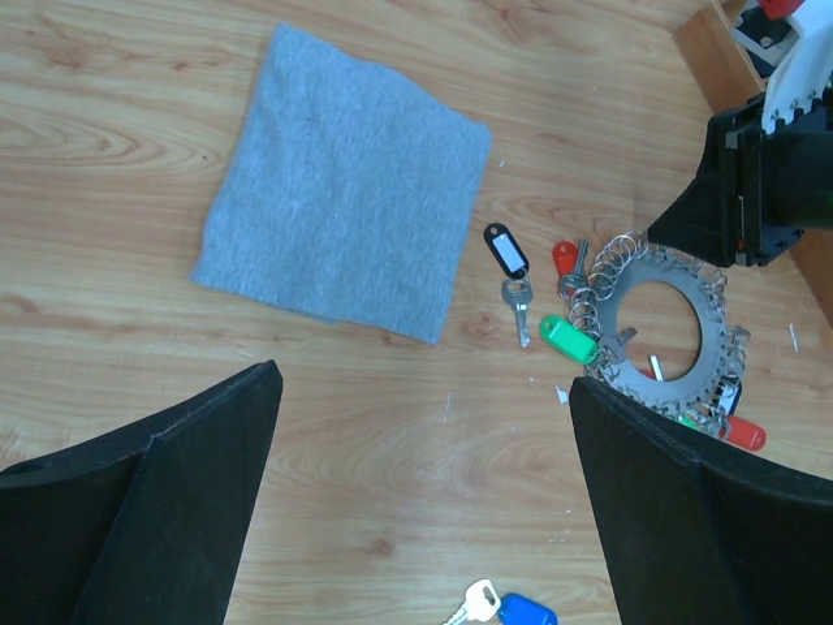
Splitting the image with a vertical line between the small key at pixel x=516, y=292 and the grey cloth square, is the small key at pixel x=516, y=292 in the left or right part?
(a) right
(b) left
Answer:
(a)
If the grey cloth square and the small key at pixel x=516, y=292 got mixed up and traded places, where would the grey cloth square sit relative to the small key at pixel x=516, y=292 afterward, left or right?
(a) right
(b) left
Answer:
(a)
